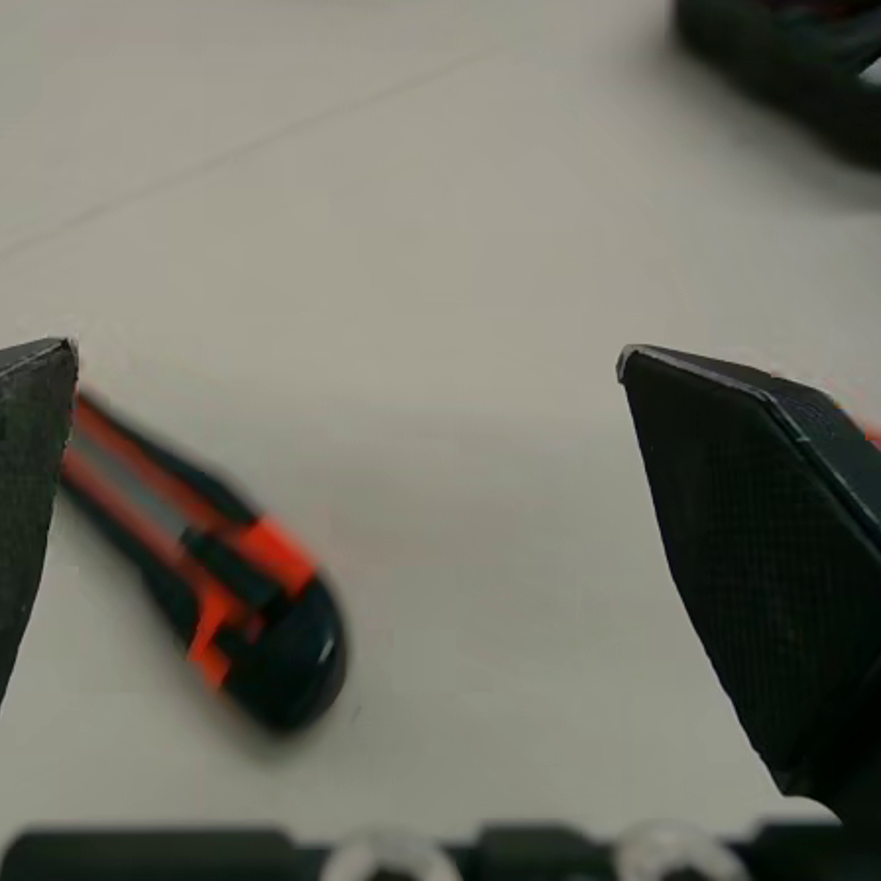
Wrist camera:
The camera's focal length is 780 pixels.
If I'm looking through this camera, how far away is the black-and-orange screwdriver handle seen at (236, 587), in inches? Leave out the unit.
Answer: 8.0
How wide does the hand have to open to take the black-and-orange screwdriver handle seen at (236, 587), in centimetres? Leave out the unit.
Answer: 3.7
